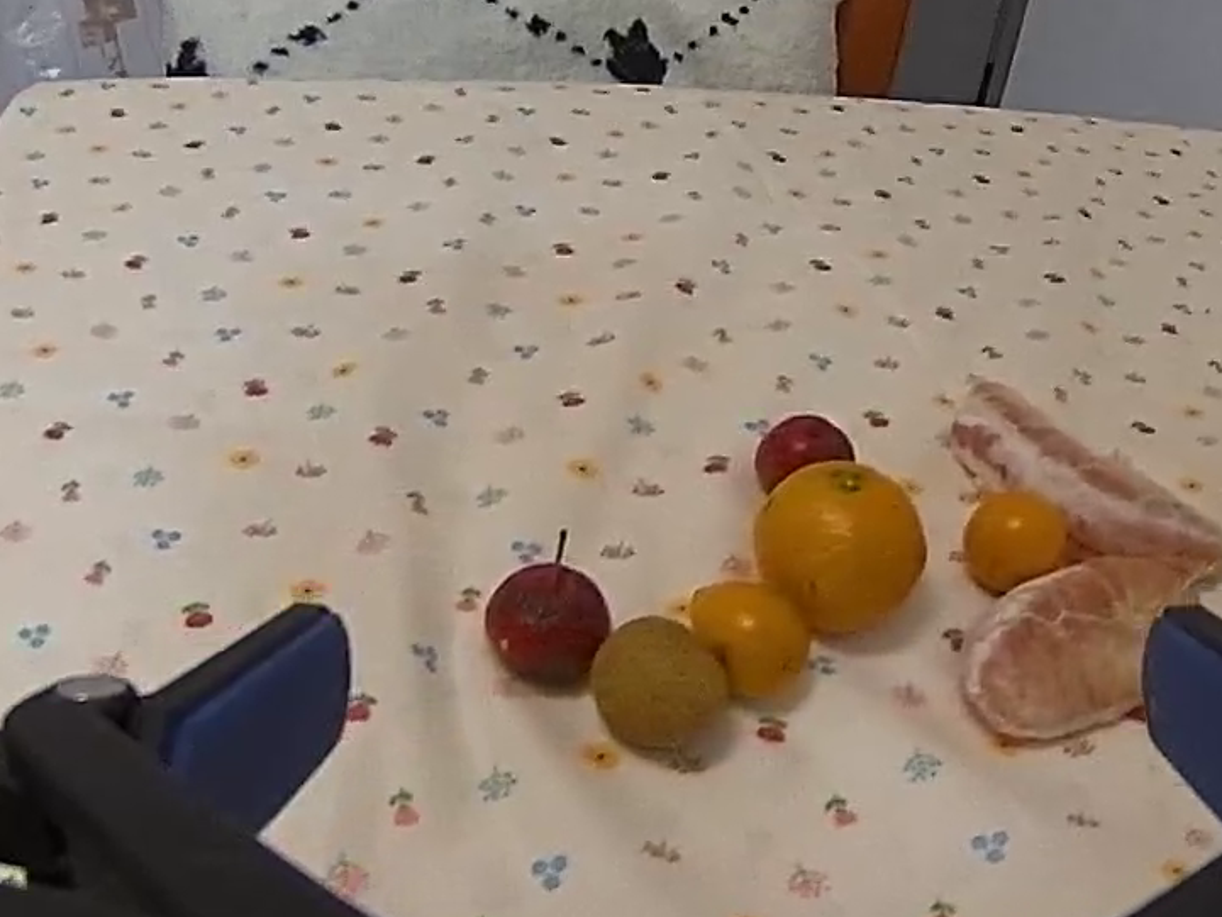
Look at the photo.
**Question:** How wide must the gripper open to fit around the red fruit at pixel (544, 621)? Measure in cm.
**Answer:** I'd say 2.5 cm.

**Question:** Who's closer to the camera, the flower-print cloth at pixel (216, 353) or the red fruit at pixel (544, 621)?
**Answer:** The red fruit is closer to the camera.

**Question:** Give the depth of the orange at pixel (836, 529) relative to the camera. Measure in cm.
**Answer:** 27.7 cm from the camera.

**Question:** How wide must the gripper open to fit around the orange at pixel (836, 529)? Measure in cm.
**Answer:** 3.8 cm wide.

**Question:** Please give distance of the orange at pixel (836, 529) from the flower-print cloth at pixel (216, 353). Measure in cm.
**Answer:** Somewhere around 18.5 cm.

